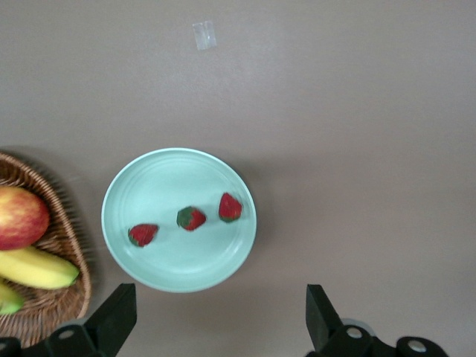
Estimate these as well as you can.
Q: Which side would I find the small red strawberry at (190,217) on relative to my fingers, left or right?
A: The answer is left.
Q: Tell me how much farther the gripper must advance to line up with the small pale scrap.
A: Roughly 20.1 cm ahead of the tips.
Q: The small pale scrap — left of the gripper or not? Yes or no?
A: yes
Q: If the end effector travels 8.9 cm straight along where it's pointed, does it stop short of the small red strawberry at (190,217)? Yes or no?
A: yes
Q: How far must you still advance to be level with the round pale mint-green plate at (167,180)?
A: Roughly 22.0 cm.
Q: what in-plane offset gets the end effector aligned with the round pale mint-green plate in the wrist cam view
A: 8.6 cm to the left and 4.5 cm up, roughly.
